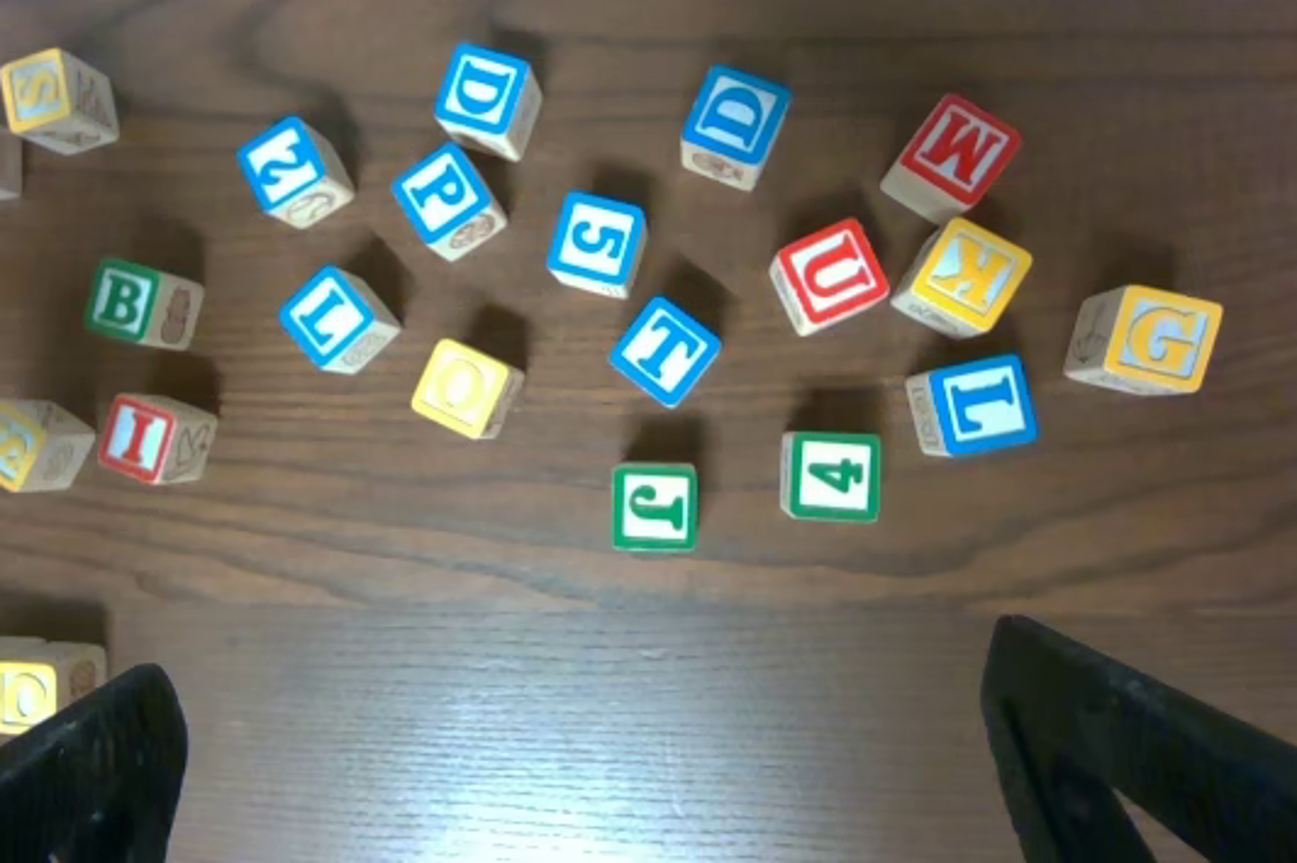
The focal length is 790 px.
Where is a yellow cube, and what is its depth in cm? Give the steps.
Pixel: (971, 264)
Endpoints: (935, 328), (991, 231)
Size in the image = √((991 − 935)² + (328 − 231)²) = 112 px
True size ≈ 3.7 cm
Depth = focal length × true size / size in the image = 790 × 3.7 / 112 = 26.1 cm
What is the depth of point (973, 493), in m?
0.297
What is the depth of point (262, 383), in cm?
34.3
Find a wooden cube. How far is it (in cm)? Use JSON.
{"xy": [62, 115], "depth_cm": 32.6}
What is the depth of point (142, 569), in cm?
35.1
